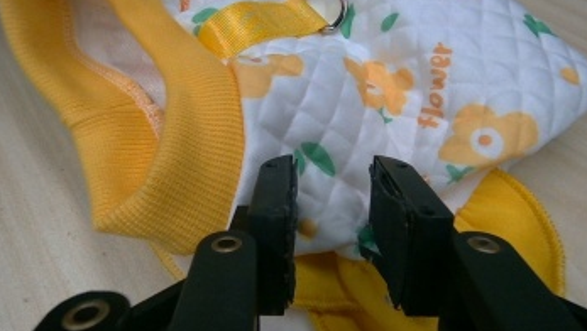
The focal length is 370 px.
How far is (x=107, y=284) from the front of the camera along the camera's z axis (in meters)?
0.112

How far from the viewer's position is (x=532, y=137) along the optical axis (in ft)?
0.344

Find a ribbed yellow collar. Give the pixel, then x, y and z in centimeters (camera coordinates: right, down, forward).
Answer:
[188,113], at (-2.4, -1.2, 8.6)

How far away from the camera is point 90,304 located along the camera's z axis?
57mm

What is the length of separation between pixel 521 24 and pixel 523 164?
1.96 inches

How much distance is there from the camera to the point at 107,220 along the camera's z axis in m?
0.080

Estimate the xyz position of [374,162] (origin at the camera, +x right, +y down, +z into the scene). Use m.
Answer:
(0.020, -0.001, 0.091)

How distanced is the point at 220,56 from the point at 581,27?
0.176 m

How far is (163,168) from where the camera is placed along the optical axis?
0.079 metres

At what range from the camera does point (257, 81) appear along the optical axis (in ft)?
0.297

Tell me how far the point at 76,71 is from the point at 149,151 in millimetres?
49

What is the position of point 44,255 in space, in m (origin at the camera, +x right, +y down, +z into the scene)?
(-0.078, 0.029, 0.117)

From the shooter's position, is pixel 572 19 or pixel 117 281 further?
pixel 572 19

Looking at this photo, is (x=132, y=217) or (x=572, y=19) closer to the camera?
(x=132, y=217)

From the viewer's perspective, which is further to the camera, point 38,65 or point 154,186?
point 38,65

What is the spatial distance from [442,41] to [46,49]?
0.132 meters

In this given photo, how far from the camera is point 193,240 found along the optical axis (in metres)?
0.084

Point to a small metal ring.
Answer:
[323,0]

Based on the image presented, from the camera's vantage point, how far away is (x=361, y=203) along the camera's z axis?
0.304ft

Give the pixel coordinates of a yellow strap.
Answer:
[259, 21]
